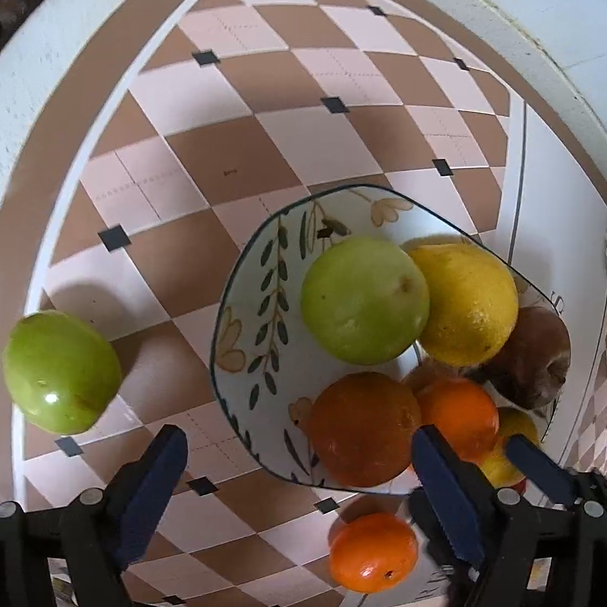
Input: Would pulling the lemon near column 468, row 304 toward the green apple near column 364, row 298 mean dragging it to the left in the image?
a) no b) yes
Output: b
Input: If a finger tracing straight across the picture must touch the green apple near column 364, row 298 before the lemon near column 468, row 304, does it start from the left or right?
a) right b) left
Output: b
